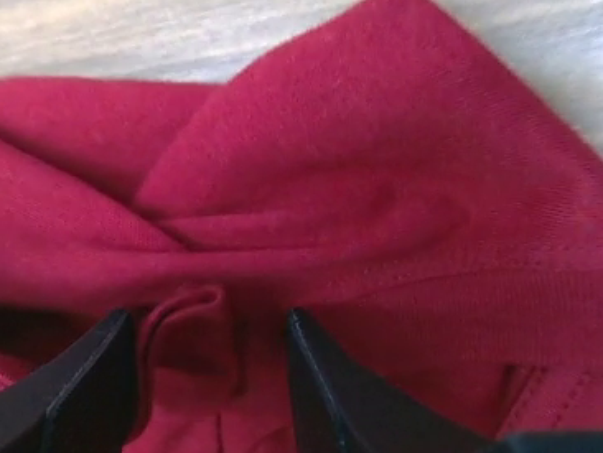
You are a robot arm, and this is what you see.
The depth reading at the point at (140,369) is 0.143m.
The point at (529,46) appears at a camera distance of 0.136m.
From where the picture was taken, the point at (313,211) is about 0.138m away.
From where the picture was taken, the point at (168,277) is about 0.144m away.
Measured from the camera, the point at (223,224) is 0.142m away.
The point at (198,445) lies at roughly 0.159m from the camera.
